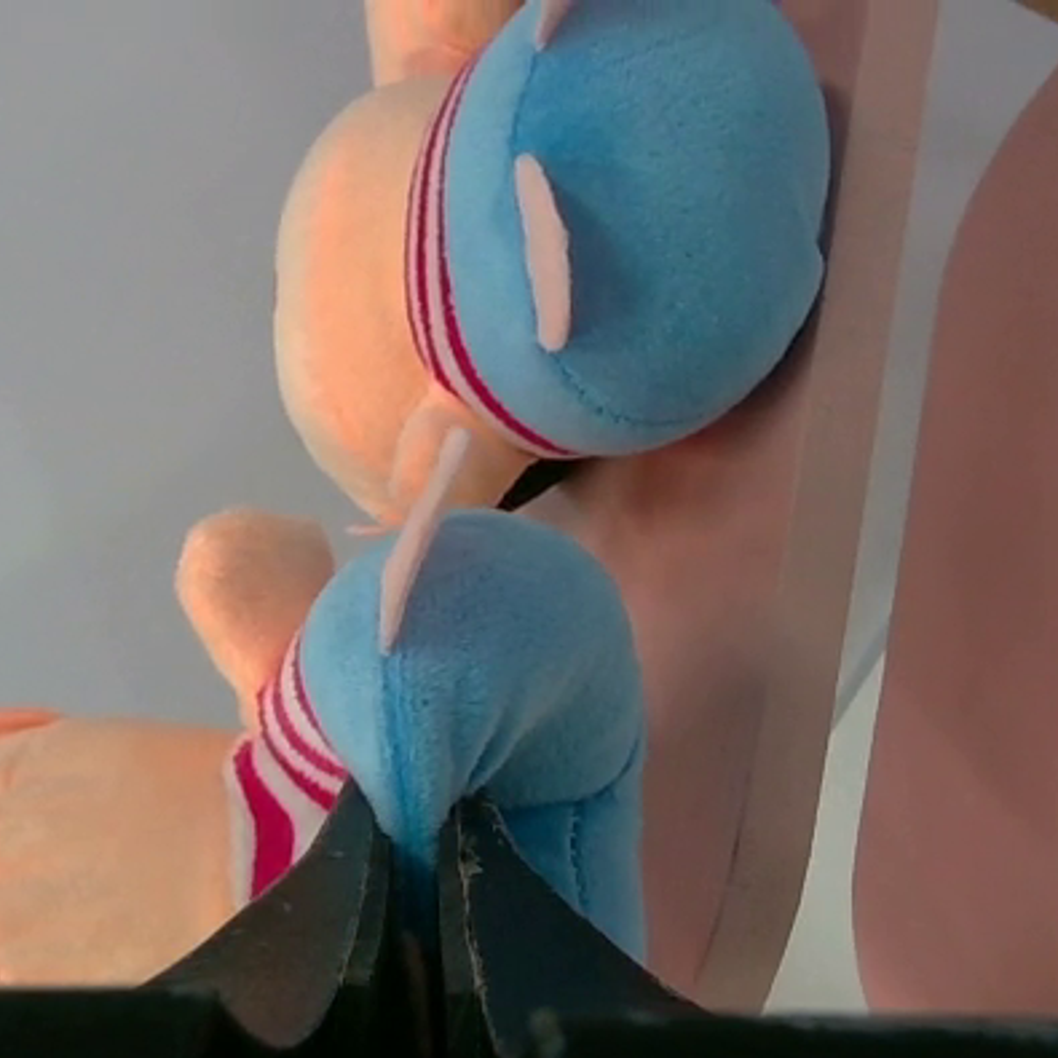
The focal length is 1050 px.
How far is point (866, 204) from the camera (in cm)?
19.8
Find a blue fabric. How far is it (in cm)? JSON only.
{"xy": [673, 121], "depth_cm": 17.2}
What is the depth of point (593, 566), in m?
0.156
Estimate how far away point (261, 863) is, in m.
0.154
